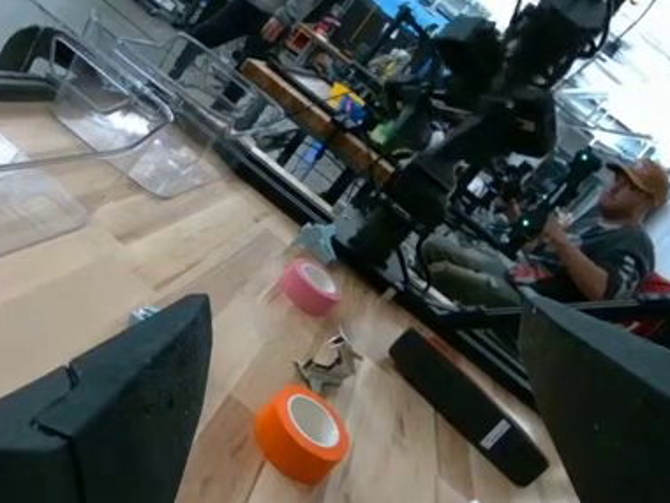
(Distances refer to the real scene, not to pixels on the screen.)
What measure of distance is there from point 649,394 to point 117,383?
0.07m

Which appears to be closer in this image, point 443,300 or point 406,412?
point 406,412

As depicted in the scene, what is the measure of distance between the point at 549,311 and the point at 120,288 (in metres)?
0.37

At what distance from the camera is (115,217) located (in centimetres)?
49.5

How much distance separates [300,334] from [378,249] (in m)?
0.29

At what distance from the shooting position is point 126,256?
1.496 ft

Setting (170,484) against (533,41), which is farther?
(533,41)

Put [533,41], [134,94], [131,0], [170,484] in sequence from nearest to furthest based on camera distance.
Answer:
[170,484] → [533,41] → [134,94] → [131,0]

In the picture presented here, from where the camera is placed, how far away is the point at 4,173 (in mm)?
438

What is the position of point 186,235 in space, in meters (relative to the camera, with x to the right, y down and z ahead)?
(-0.147, -0.016, 0.559)

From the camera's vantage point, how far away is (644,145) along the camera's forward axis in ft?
16.09

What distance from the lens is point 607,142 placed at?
195.74 inches

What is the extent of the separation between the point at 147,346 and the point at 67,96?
63.8 cm

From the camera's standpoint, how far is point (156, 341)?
82mm

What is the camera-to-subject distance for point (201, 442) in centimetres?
34.4

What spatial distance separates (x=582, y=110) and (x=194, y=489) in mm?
5345

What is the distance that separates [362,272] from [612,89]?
16.083 feet

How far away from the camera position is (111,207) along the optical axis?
0.51 metres

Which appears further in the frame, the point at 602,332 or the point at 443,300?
the point at 443,300

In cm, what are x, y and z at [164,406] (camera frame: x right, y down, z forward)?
(-2.4, 2.2, 8.2)

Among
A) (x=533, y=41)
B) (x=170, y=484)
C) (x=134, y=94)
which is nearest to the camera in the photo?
(x=170, y=484)

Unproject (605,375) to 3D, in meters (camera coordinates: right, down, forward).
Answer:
(0.038, 0.017, 0.082)

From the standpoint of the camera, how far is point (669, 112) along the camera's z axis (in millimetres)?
4832
